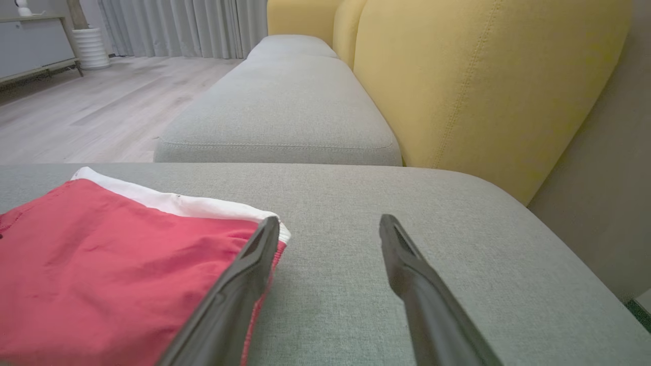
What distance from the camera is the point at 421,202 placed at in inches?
12.57

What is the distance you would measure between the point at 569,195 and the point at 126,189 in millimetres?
788

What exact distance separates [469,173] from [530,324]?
1.300ft

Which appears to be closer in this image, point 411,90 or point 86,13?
point 411,90

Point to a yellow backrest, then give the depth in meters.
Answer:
(472, 86), 0.436 meters

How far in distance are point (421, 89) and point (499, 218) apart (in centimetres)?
36.2

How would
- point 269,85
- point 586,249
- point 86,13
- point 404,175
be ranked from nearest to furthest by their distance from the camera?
point 404,175 < point 586,249 < point 269,85 < point 86,13

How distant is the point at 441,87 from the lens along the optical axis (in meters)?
0.48

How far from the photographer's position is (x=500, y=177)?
1.769 ft

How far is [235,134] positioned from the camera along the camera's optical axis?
524 millimetres

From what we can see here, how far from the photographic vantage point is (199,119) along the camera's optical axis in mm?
557

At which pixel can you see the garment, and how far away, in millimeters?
[101,254], 200 millimeters

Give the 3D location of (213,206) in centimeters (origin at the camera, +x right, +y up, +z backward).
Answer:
(-10.2, -0.3, -22.7)

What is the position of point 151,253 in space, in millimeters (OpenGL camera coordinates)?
(-133, -39, -189)

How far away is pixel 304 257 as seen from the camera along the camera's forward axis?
0.23 m

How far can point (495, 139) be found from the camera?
484 mm

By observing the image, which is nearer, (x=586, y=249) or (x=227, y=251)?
(x=227, y=251)

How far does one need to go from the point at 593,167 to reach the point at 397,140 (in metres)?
0.40

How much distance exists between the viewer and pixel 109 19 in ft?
9.35
